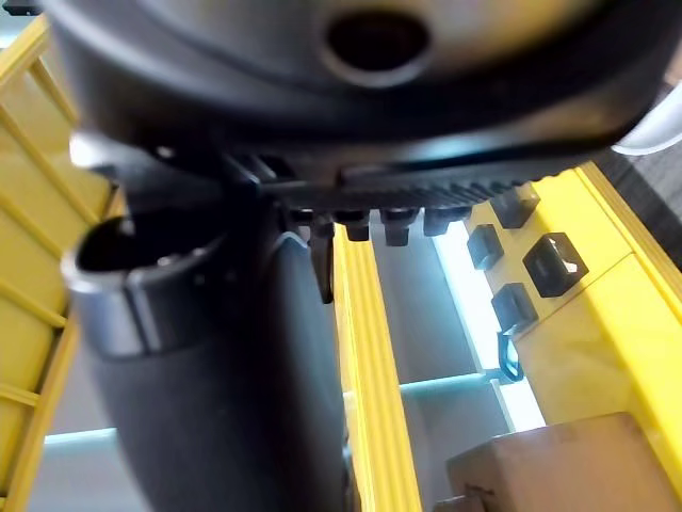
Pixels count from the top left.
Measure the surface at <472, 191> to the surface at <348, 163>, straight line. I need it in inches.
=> 1.1
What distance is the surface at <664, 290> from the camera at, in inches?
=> 20.4
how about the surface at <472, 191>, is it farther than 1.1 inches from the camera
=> Yep
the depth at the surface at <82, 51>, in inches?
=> 1.8
